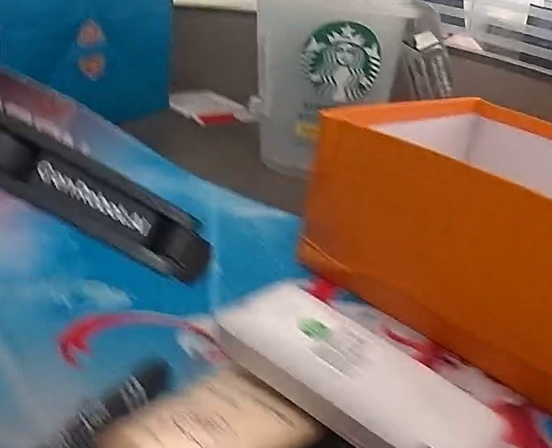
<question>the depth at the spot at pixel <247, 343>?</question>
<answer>25.3 cm</answer>
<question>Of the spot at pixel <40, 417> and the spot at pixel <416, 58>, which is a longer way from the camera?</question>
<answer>The spot at pixel <416, 58></answer>
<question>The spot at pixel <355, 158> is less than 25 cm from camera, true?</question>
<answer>No</answer>
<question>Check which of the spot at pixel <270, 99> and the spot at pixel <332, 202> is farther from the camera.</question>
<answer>The spot at pixel <270, 99></answer>
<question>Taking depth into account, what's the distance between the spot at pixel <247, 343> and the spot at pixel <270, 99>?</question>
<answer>33.7 cm</answer>
